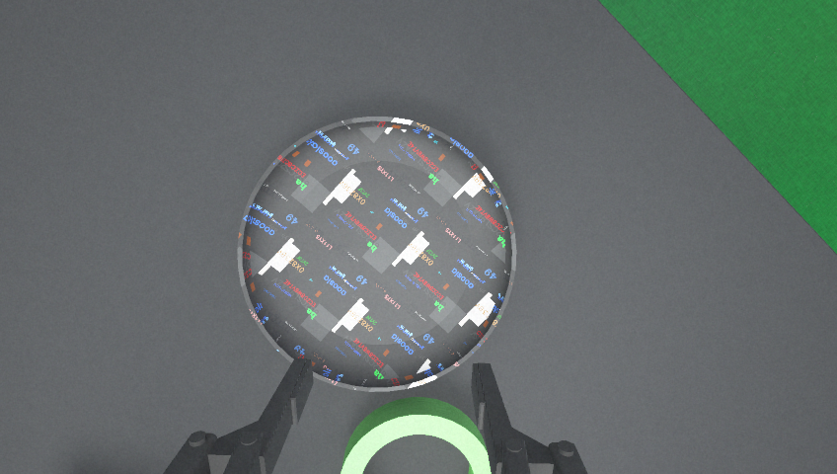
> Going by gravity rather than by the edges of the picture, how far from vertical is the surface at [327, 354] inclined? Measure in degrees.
64°
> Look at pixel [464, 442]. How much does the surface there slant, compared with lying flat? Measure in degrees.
0°
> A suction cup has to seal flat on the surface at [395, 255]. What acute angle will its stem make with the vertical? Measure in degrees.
0°
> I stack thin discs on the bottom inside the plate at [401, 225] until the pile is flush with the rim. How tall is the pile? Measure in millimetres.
17 mm
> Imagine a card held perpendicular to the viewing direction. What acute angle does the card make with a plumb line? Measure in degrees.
83°
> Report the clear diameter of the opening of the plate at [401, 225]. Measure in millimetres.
168 mm
